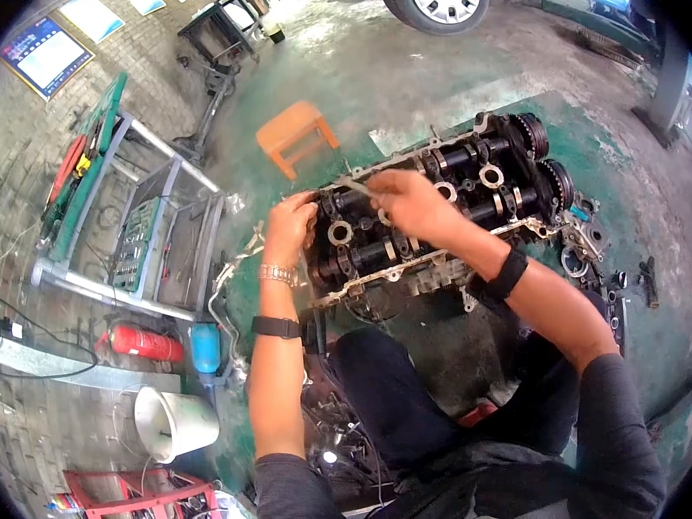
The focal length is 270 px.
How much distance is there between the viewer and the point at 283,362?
314 mm

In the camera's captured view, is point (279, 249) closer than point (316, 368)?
Yes

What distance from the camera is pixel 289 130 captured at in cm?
108.0

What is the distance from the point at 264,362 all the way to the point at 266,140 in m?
1.065

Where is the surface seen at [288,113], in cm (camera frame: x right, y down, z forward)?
(-27.7, -71.6, 113.9)

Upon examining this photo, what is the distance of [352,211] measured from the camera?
0.434 meters

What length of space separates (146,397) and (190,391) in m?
0.244

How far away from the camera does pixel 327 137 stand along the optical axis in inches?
45.60

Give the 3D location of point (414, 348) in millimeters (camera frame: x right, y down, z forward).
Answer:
(227, 290, 817)

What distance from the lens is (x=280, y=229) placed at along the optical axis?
0.355m

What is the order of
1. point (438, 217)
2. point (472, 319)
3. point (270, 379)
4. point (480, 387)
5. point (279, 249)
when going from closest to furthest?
point (438, 217) < point (270, 379) < point (279, 249) < point (480, 387) < point (472, 319)

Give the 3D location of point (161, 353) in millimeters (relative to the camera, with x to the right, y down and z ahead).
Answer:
(-821, 415, 919)

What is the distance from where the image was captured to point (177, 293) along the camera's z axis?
1.103 meters

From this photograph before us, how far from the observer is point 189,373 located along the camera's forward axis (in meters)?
0.941

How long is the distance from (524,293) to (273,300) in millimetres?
298

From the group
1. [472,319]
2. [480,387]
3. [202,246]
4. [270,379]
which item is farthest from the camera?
[202,246]

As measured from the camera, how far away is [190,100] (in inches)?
71.98

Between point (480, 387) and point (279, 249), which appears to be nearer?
point (279, 249)

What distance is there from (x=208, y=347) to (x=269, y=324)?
89.3 cm

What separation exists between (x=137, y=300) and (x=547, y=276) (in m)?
1.106

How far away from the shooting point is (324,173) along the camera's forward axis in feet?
3.927

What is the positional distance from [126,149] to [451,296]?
2.027 metres

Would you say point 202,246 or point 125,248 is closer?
point 125,248
